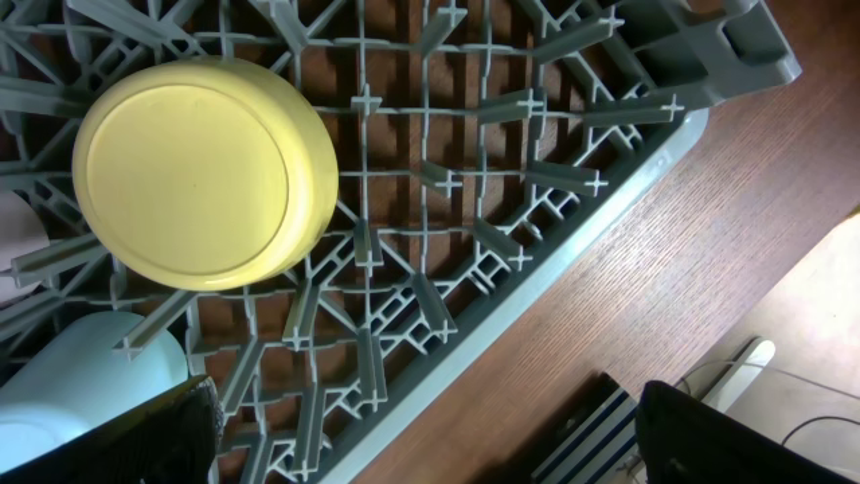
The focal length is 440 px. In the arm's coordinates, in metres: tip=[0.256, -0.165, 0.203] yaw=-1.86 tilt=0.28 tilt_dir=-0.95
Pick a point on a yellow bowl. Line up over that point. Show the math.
Yellow bowl: at (202, 175)
Going straight down, the gripper lands at: (376, 236)
Gap right in the image ≈ -0.078 m
Gap up in the image ≈ 0.042 m
Image right, in the arm's axes = (cos(yaw), sin(yaw)) = (cos(-1.86), sin(-1.86)) = (-0.285, -0.958)
Image up, in the arm's axes = (-sin(yaw), cos(yaw)) = (0.958, -0.285)
Move = gap right * image right + gap up * image up = -0.078 * (-0.285, -0.958) + 0.042 * (0.958, -0.285) = (0.062, 0.063) m
Target = tip + move = (0.256, -0.165) + (0.062, 0.063) = (0.318, -0.102) m
Length of the move = sqrt(0.062^2 + 0.063^2) = 0.088 m
Lined up already (within 0.02 m)? 0.088 >= 0.02, so no
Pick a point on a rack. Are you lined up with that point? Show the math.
Rack: at (539, 175)
Going straight down, the gripper lands at: (376, 236)
Gap right in the image ≈ 0.104 m
Gap up in the image ≈ 0.037 m
Image right, in the arm's axes = (cos(yaw), sin(yaw)) = (cos(-1.86), sin(-1.86)) = (-0.285, -0.958)
Image up, in the arm's axes = (-sin(yaw), cos(yaw)) = (0.958, -0.285)
Move = gap right * image right + gap up * image up = 0.104 * (-0.285, -0.958) + 0.037 * (0.958, -0.285) = (0.006, -0.110) m
Target = tip + move = (0.256, -0.165) + (0.006, -0.110) = (0.262, -0.275) m
Length of the move = sqrt(0.006^2 + (-0.110)^2) = 0.110 m
Lined up (within 0.02 m)? 0.110 >= 0.02, so no
